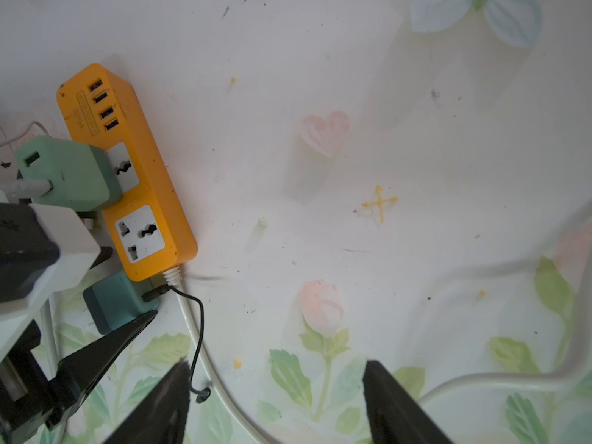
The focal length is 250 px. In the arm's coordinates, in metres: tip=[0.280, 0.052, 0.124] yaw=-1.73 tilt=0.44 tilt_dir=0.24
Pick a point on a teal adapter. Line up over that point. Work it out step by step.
Teal adapter: pixel (111, 300)
Where the gripper would land: (304, 282)
Error right in the picture ≈ -0.156 m
Error up in the picture ≈ -0.015 m
Picture right, in the arm's axes = (cos(yaw), sin(yaw)) = (cos(-1.73), sin(-1.73)) = (-0.159, -0.987)
Picture up, in the arm's axes = (-sin(yaw), cos(yaw)) = (0.987, -0.159)
Move = error right * picture right + error up * picture up = -0.156 * (-0.159, -0.987) + (-0.015) * (0.987, -0.159) = (0.010, 0.156) m
Target = tip + move = (0.280, 0.052) + (0.010, 0.156) = (0.290, 0.208) m
Length of the move = sqrt(0.010^2 + 0.156^2) = 0.156 m
Lined up to begin with (within 0.02 m)? 0.156 >= 0.02, so no
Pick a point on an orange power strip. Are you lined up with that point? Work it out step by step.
Orange power strip: pixel (172, 210)
Where the gripper would land: (304, 282)
Error right in the picture ≈ -0.107 m
Error up in the picture ≈ 0.056 m
Picture right, in the arm's axes = (cos(yaw), sin(yaw)) = (cos(-1.73), sin(-1.73)) = (-0.159, -0.987)
Picture up, in the arm's axes = (-sin(yaw), cos(yaw)) = (0.987, -0.159)
Move = error right * picture right + error up * picture up = -0.107 * (-0.159, -0.987) + 0.056 * (0.987, -0.159) = (0.072, 0.097) m
Target = tip + move = (0.280, 0.052) + (0.072, 0.097) = (0.352, 0.149) m
Length of the move = sqrt(0.072^2 + 0.097^2) = 0.121 m
Lined up (within 0.02 m)? 0.121 >= 0.02, so no
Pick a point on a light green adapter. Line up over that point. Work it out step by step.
Light green adapter: pixel (70, 170)
Where the gripper would land: (304, 282)
Error right in the picture ≈ -0.143 m
Error up in the picture ≈ 0.079 m
Picture right, in the arm's axes = (cos(yaw), sin(yaw)) = (cos(-1.73), sin(-1.73)) = (-0.159, -0.987)
Picture up, in the arm's axes = (-sin(yaw), cos(yaw)) = (0.987, -0.159)
Move = error right * picture right + error up * picture up = -0.143 * (-0.159, -0.987) + 0.079 * (0.987, -0.159) = (0.101, 0.129) m
Target = tip + move = (0.280, 0.052) + (0.101, 0.129) = (0.381, 0.181) m
Length of the move = sqrt(0.101^2 + 0.129^2) = 0.164 m
Lined up to begin with (within 0.02 m)? 0.164 >= 0.02, so no
